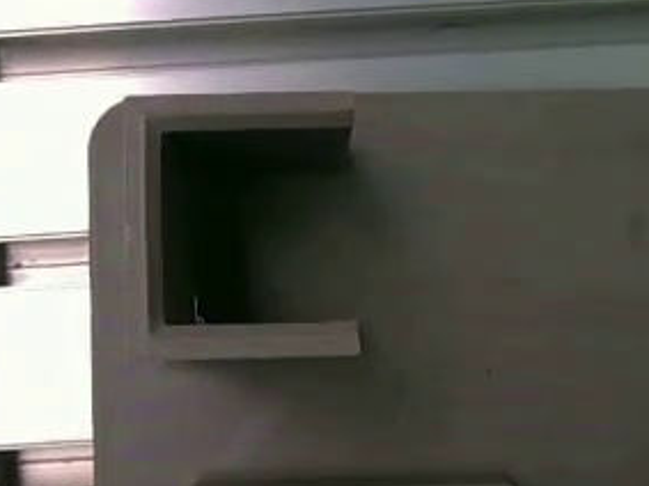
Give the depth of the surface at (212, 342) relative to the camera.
12.8 centimeters
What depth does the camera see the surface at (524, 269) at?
16.9 centimeters
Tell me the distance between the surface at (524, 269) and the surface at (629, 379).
2.8 centimeters
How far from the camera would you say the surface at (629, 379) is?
16.8 centimeters
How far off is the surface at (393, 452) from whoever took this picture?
16.6 centimeters
